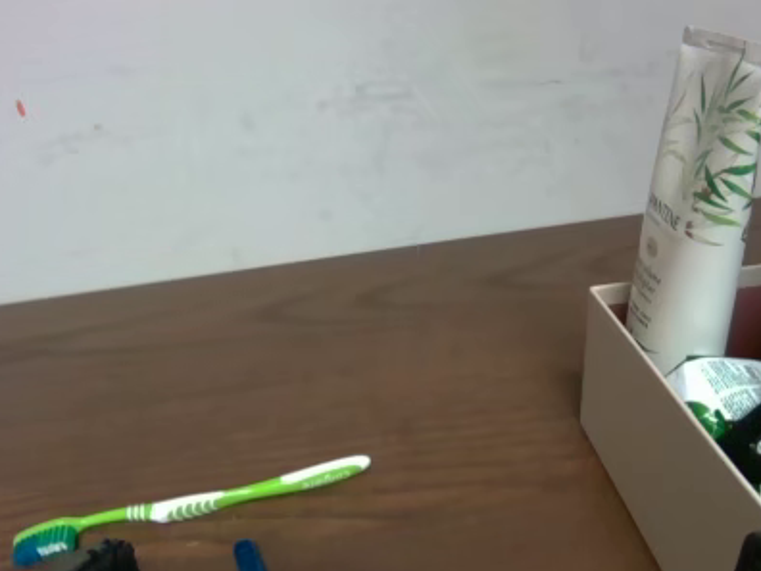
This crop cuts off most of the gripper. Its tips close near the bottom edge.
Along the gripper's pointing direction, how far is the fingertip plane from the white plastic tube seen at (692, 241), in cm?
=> 17.6 cm
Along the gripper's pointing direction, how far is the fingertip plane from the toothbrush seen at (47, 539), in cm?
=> 16.8 cm
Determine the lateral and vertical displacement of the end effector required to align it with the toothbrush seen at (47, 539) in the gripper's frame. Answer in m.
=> 0.190 m to the left, then 0.153 m down
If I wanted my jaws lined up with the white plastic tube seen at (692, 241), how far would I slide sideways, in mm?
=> 110 mm to the right
